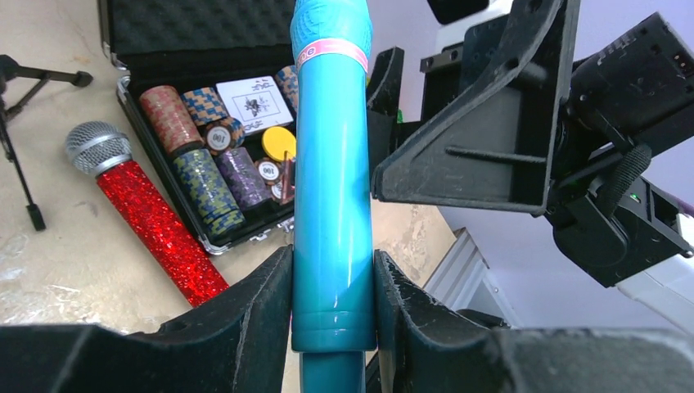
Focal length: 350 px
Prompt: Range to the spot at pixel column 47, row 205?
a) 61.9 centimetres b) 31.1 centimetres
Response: b)

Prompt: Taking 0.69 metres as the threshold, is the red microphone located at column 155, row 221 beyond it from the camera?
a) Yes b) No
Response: b)

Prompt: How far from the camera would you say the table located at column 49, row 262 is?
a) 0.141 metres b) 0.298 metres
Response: b)

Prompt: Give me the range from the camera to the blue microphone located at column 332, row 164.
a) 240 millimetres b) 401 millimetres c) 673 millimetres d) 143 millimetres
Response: d)

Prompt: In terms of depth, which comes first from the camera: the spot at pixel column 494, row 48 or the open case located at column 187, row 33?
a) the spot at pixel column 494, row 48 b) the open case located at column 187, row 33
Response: a)

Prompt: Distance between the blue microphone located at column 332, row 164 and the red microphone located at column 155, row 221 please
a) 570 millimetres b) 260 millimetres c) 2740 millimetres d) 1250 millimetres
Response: b)

